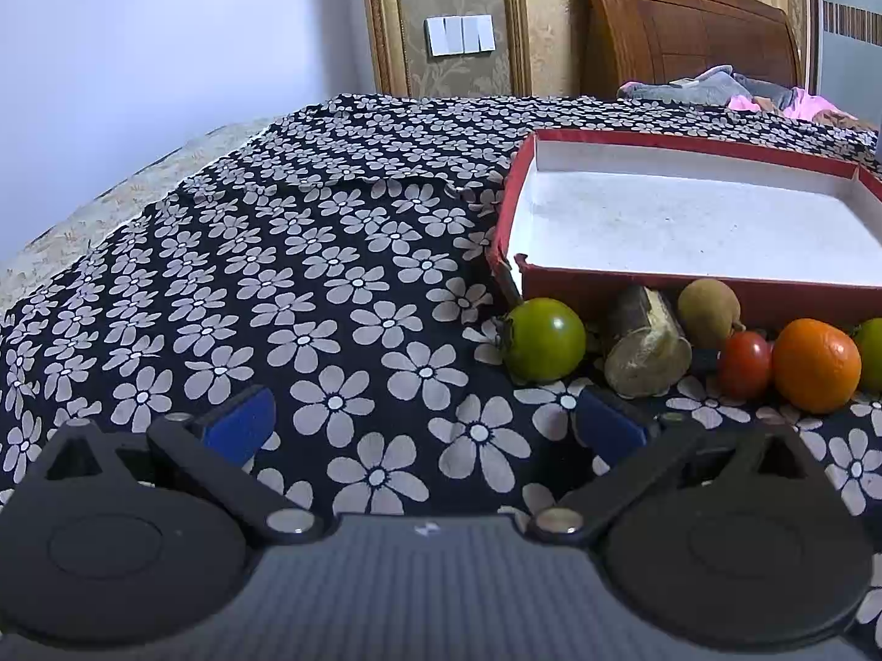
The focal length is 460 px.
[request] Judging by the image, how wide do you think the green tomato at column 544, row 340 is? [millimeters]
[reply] approximately 34 millimeters
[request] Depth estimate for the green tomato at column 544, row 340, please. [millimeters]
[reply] approximately 165 millimeters
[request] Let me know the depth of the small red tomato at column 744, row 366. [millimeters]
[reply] approximately 143 millimeters
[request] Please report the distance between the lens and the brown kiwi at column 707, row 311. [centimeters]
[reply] approximately 15.2 centimeters
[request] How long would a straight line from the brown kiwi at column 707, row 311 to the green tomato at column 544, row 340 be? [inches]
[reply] approximately 2.6 inches
